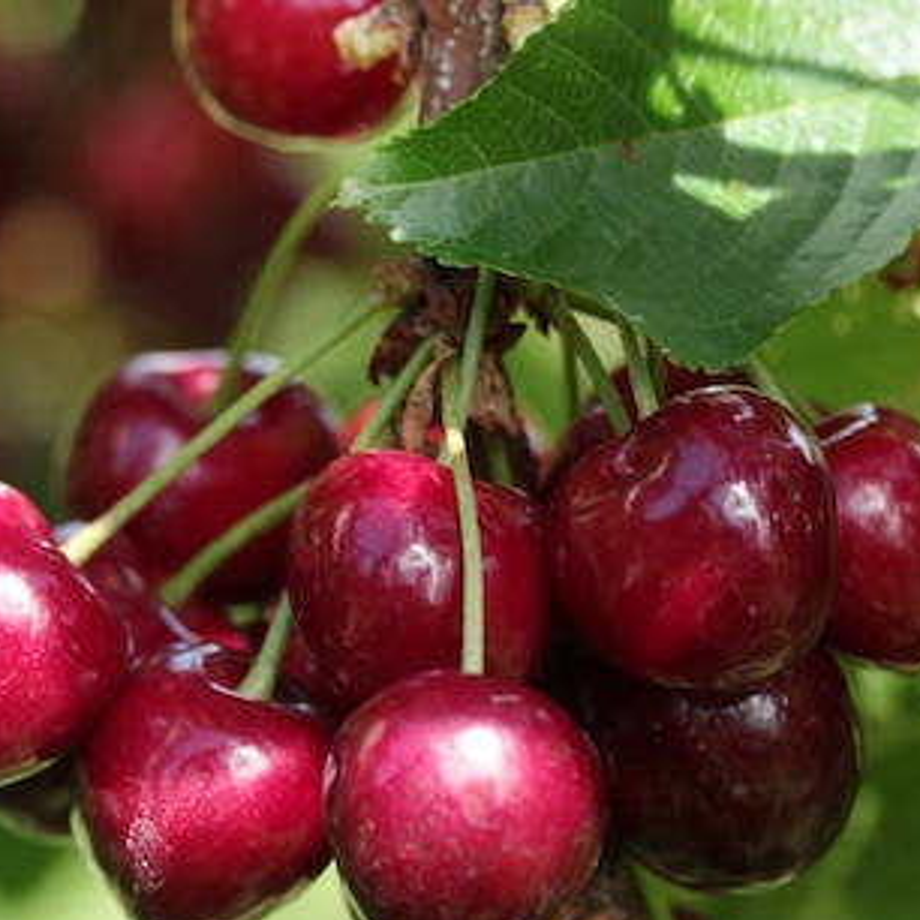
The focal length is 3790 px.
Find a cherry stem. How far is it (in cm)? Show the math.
Location: (464, 473)
Edge pixels: (470, 671), (476, 275)
Apparent size = √((476 - 470)² + (671 - 275)²) = 396 px
Actual size ≈ 3.1 cm
Distance = focal length · actual size / apparent size = 3790 · 3.1 / 396 = 29.7 cm
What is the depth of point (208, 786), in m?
0.291
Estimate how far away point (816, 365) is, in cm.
35.3
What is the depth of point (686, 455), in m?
0.285
